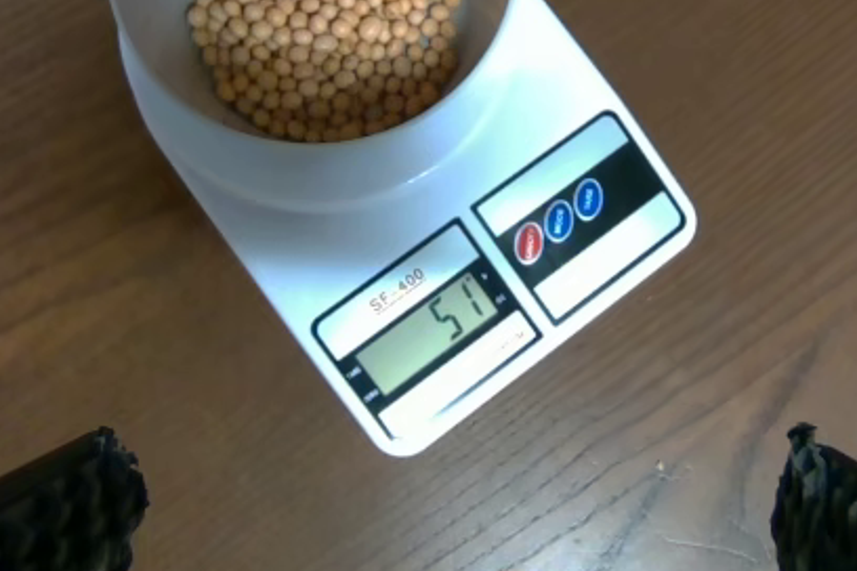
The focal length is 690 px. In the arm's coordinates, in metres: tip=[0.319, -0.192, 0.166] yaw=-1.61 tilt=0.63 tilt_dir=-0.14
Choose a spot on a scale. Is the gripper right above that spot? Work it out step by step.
Scale: at (416, 315)
Where the gripper would land: (427, 408)
Error right in the picture ≈ -0.005 m
Error up in the picture ≈ 0.033 m
Picture right, in the arm's axes = (cos(yaw), sin(yaw)) = (cos(-1.61), sin(-1.61)) = (-0.039, -0.999)
Picture up, in the arm's axes = (-sin(yaw), cos(yaw)) = (0.999, -0.039)
Move = error right × picture right + error up × picture up = -0.005 × (-0.039, -0.999) + 0.033 × (0.999, -0.039) = (0.033, 0.004) m
New position = tip + move = (0.319, -0.192) + (0.033, 0.004) = (0.352, -0.188) m
Length of the move = √(0.033² + 0.004²) = 0.033 m
Lined up (within 0.02 m)? 0.033 ≥ 0.02, so no
